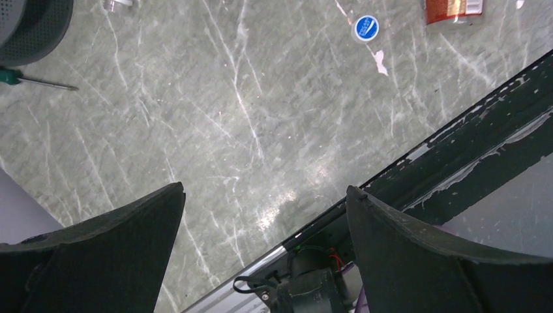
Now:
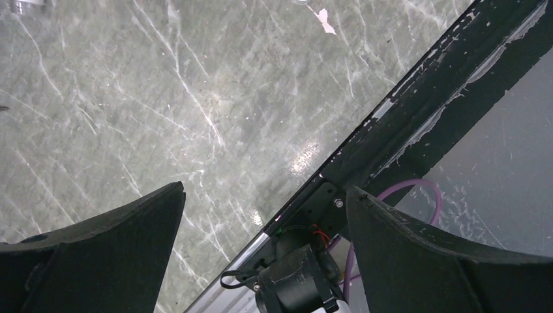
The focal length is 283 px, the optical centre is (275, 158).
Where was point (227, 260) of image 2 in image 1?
[242, 265]
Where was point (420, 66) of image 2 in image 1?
[462, 118]
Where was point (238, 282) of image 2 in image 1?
[248, 288]
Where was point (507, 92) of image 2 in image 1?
[543, 158]
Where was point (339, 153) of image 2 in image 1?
[368, 186]
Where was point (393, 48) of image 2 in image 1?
[439, 98]
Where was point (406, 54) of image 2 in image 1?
[451, 105]
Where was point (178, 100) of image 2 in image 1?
[229, 109]
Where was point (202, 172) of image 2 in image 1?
[237, 179]
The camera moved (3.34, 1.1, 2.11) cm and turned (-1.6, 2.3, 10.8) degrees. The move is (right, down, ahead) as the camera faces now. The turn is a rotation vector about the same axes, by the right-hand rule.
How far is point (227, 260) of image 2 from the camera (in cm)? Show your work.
Same point in image 1: (242, 265)
Lens distortion: small
Without the rotation = (242, 265) rotated by (1.6, -2.3, -10.8) degrees = (251, 262)
Shift in x = 251 - 227 = 24 px
Pixels from centre = 251 - 275 = -24 px
Depth = (focal length · move right - pixels from centre · move ahead) / shift = (283 · 3.34 - (-24) · 2.11) / 24 = (945.22 - (-50.64)) / 24 = 995.86 / 24 = 41.5 cm
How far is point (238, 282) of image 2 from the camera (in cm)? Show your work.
Same point in image 1: (248, 288)
Lens distortion: small
Without the rotation = (248, 288) rotated by (1.6, -2.3, -10.8) degrees = (261, 283)
Shift in x = 261 - 238 = 23 px
Pixels from centre = 261 - 275 = -14 px
Depth = (focal length · move right - pixels from centre · move ahead) / shift = (283 · 3.34 - (-14) · 2.11) / 23 = (945.22 - (-29.54)) / 23 = 974.76 / 23 = 42.4 cm
